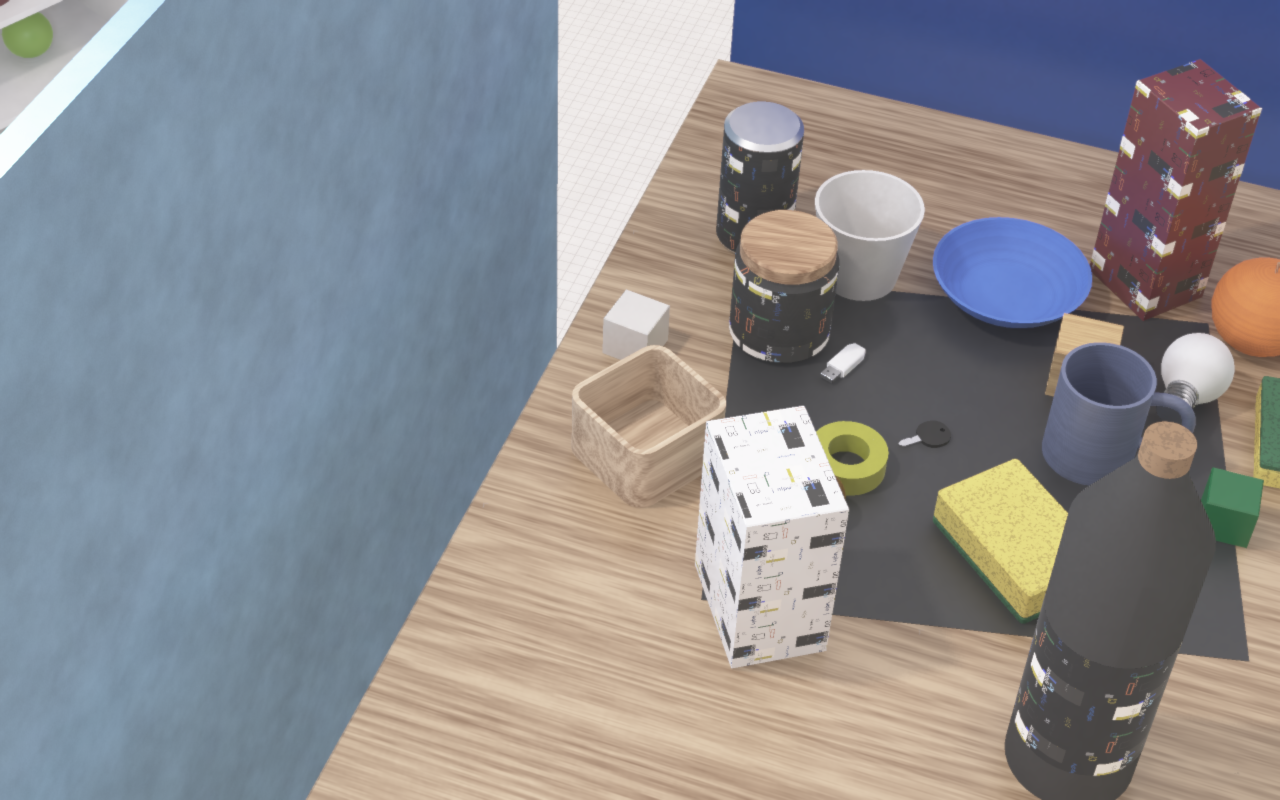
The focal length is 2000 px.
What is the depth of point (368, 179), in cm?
159.1
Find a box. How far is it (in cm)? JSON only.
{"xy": [769, 535], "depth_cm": 130.4}
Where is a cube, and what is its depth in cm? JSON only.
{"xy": [1232, 505], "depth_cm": 147.3}
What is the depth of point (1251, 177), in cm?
189.6
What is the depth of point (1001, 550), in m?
1.44
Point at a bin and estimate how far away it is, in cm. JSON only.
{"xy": [644, 418], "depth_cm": 156.5}
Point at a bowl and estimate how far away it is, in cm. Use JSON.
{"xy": [1011, 272], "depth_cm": 169.9}
